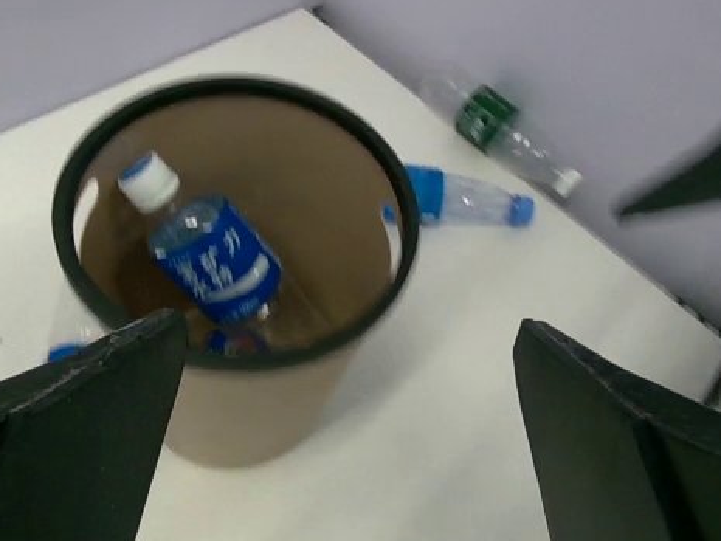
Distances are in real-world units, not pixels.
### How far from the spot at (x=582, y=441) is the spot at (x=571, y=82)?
0.663 m

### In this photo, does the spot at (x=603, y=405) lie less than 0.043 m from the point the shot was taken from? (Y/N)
N

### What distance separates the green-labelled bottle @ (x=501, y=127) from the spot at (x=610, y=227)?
0.184 m

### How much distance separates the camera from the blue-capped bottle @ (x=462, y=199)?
0.675 m

